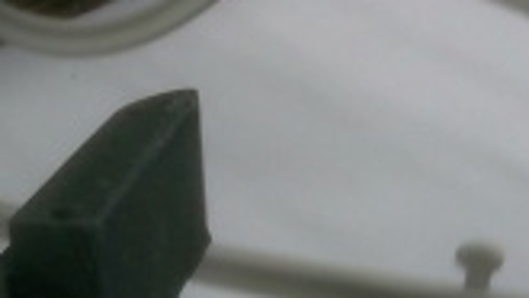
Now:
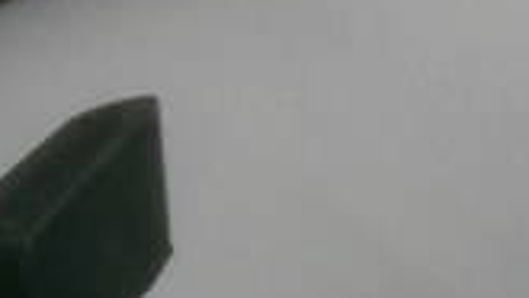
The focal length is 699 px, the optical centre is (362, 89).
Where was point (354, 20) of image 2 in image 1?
[244, 123]
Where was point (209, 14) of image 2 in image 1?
[106, 108]
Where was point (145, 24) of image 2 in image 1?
[41, 115]
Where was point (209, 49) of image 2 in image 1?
hidden
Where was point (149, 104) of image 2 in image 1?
on the gripper
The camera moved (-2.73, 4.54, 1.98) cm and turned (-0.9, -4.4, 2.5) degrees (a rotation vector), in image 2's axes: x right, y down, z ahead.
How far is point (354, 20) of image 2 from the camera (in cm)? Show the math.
Same point in image 1: (244, 123)
Lens distortion: small
With the camera's turn undone = (244, 123) rotated by (0.9, 4.4, -2.5) degrees = (300, 116)
Shift in y = 116 − 20 = 96 px
Pixels from centre = 116 − 89 = 27 px
Depth = (focal length × move down − pixels from centre × move ahead) / shift = (699 × 4.54 − 27 × 1.98) / 96 = (3173.46 − 53.46) / 96 = 3120 / 96 = 32.5 cm
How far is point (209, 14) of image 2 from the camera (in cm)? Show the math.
Same point in image 1: (106, 108)
Lens distortion: small
With the camera's turn undone = (106, 108) rotated by (0.9, 4.4, -2.5) degrees = (166, 106)
Shift in y = 106 − 14 = 92 px
Pixels from centre = 106 − 89 = 17 px
Depth = (focal length × move down − pixels from centre × move ahead) / shift = (699 × 4.54 − 17 × 1.98) / 92 = (3173.46 − 33.66) / 92 = 3139.8 / 92 = 34.1 cm
